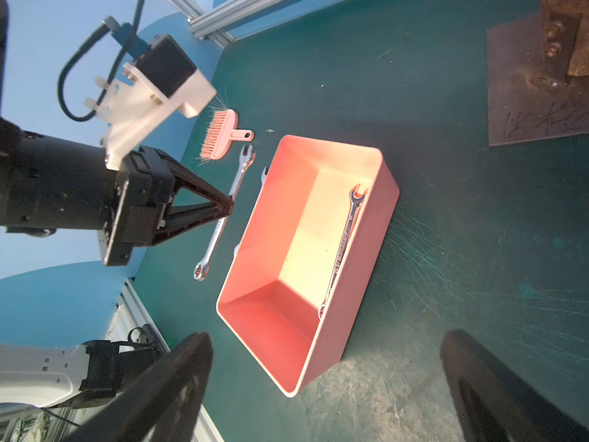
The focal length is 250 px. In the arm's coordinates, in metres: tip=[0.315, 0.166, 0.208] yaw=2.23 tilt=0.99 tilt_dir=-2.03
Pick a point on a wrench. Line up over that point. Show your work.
Wrench: at (355, 197)
Spot straight below the gripper: (431, 336)
Offset right in the picture: about -0.069 m
Offset up in the picture: about 0.157 m
Picture right, in the arm's axes = (cos(yaw), sin(yaw)) = (cos(2.23), sin(2.23)) = (-0.612, 0.790)
Picture up, in the arm's axes = (-sin(yaw), cos(yaw)) = (-0.790, -0.612)
Move = offset right * picture right + offset up * picture up = -0.069 * (-0.612, 0.790) + 0.157 * (-0.790, -0.612) = (-0.082, -0.151) m
New position = tip + move = (0.315, 0.166) + (-0.082, -0.151) = (0.233, 0.015) m
Distance to move = sqrt((-0.082)^2 + (-0.151)^2) = 0.172 m
Lined up to begin with (within 0.02 m)? 0.172 >= 0.02, so no
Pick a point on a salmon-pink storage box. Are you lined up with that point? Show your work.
Salmon-pink storage box: at (274, 287)
Spot straight below the gripper: (431, 336)
Offset right in the picture: about -0.212 m
Offset up in the picture: about 0.056 m
Picture right, in the arm's axes = (cos(yaw), sin(yaw)) = (cos(2.23), sin(2.23)) = (-0.612, 0.790)
Picture up, in the arm's axes = (-sin(yaw), cos(yaw)) = (-0.790, -0.612)
Move = offset right * picture right + offset up * picture up = -0.212 * (-0.612, 0.790) + 0.056 * (-0.790, -0.612) = (0.086, -0.202) m
New position = tip + move = (0.315, 0.166) + (0.086, -0.202) = (0.401, -0.036) m
Distance to move = sqrt(0.086^2 + (-0.202)^2) = 0.220 m
Lined up (within 0.02 m)? 0.220 >= 0.02, so no
